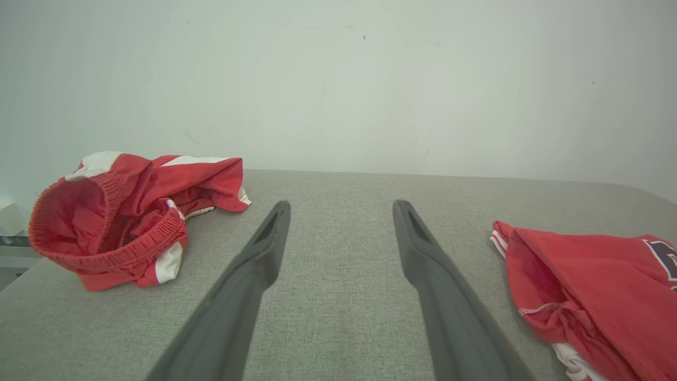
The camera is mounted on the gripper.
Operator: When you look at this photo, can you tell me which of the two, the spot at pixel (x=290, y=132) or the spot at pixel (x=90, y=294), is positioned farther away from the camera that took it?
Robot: spot at pixel (x=290, y=132)
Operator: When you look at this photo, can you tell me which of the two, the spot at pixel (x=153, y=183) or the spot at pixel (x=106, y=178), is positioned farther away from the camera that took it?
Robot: spot at pixel (x=153, y=183)
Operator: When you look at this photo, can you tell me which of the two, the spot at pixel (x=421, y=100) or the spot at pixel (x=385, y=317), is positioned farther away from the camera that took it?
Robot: spot at pixel (x=421, y=100)
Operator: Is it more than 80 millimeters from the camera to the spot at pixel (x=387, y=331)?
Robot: Yes.
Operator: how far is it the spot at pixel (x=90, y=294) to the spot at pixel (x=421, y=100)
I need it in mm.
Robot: 641
